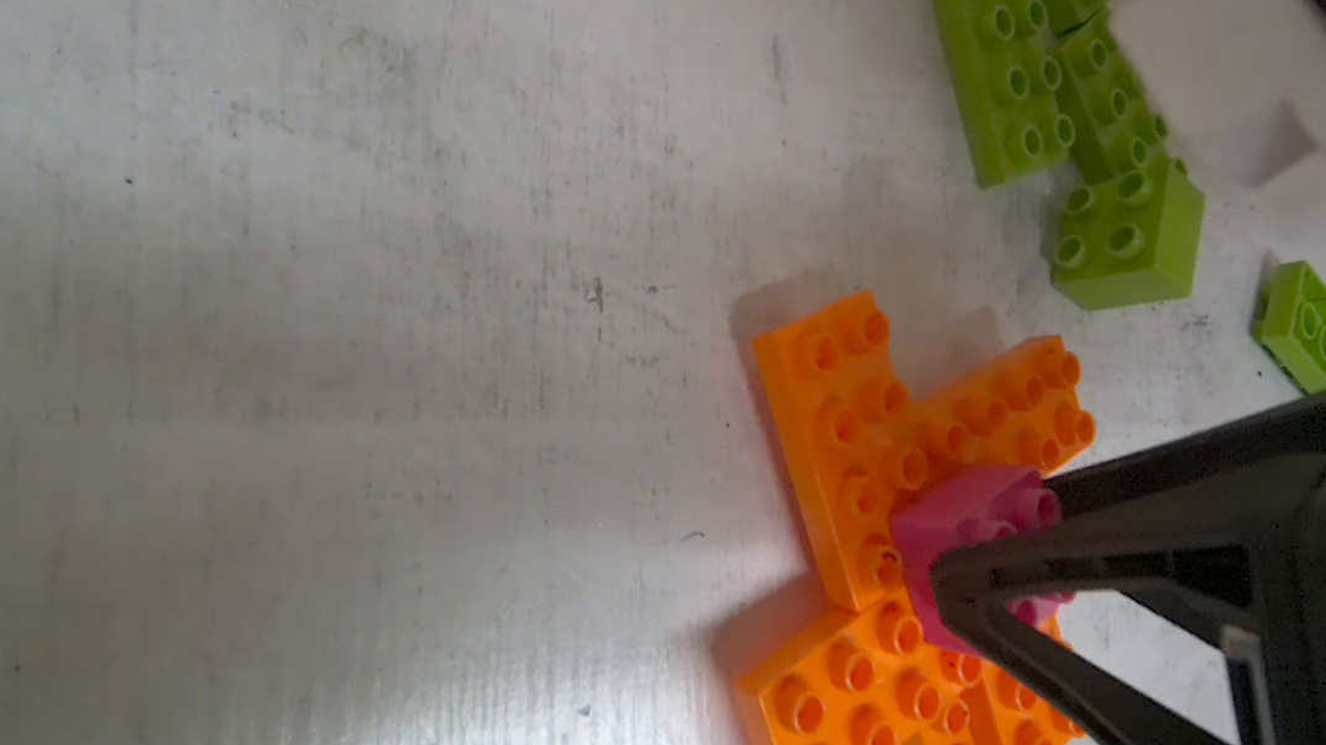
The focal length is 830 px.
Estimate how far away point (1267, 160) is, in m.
0.114
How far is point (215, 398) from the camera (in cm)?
14.2
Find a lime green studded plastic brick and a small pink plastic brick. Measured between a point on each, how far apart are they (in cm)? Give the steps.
Lime green studded plastic brick: at (1135, 220), depth ≈ 23.7 cm
Small pink plastic brick: at (995, 502), depth ≈ 18.4 cm
Offset across the image ≈ 9.4 cm
Depth offset = 23.7 - 18.4 = 5.3 cm
Total distance = √(offset across the image² + depth offset²) = √(9.4² + 5.3²) = 10.8 cm
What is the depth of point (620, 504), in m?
0.179
